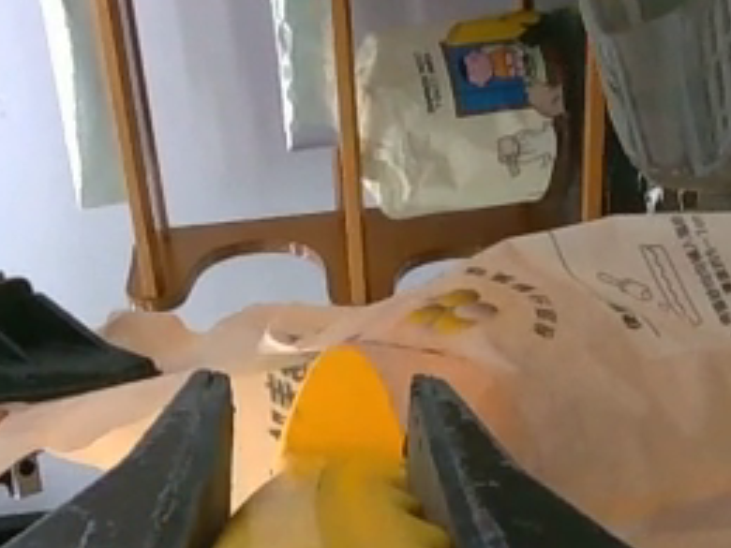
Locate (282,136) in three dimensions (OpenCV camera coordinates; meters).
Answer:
(-0.066, -0.109, 0.866)

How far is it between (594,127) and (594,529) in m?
0.545

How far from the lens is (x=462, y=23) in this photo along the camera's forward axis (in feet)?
2.243

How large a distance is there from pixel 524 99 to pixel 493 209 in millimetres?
116

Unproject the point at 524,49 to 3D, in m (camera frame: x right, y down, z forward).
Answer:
(0.096, -0.136, 0.667)

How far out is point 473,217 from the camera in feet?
2.469

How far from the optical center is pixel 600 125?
2.018ft

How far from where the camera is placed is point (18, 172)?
0.868 meters

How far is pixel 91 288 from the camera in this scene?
927 mm

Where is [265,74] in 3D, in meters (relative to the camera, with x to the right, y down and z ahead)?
(-0.077, -0.153, 0.840)

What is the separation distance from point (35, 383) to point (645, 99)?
19.7 centimetres

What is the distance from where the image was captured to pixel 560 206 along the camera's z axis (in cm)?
71.9

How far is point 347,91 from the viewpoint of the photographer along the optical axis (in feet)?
2.111

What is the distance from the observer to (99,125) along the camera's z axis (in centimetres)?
68.7

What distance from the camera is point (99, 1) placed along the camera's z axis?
0.640m
